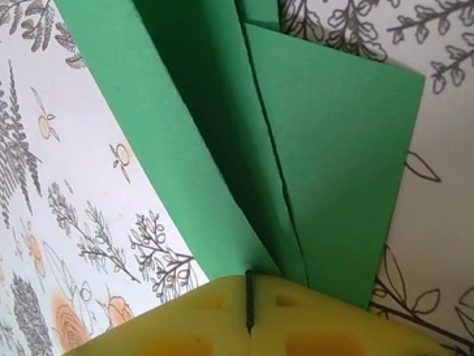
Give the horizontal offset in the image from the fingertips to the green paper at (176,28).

Approximately 12 mm left.

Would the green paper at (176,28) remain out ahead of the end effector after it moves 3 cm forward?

no

